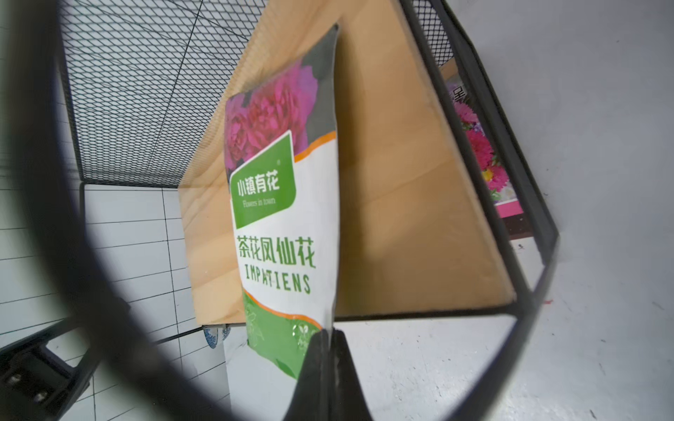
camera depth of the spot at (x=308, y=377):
2.7 in
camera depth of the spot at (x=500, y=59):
7.5 in
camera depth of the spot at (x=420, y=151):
2.7 in
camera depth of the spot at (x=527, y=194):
6.8 in
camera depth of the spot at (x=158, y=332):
24.6 in
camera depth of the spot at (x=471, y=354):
8.3 in
